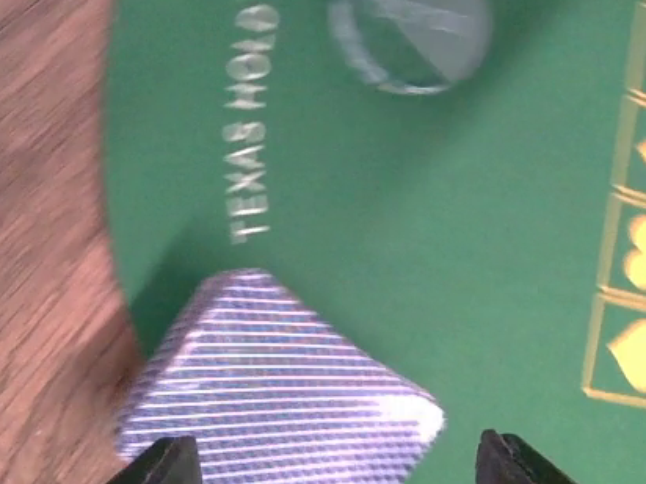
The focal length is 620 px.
[request] If I'm looking through this camera, how far away is the surface at x=607, y=372?
[reply] 26.3 centimetres
[request] Depth ordering question: the surface at x=529, y=207 in front of the surface at x=124, y=323 relative to the camera?
[reply] No
[request] What depth would a depth sensor at the camera report for the surface at x=576, y=141?
[reply] 26.3 centimetres
[request] How far away from the viewer does the surface at x=85, y=375 sit?
[reply] 20.4 centimetres
[request] What's the camera's distance to the surface at x=311, y=223?
[reply] 22.7 centimetres
[request] From the surface at x=529, y=207, how far is the surface at x=124, y=323?
[reply] 16.5 centimetres
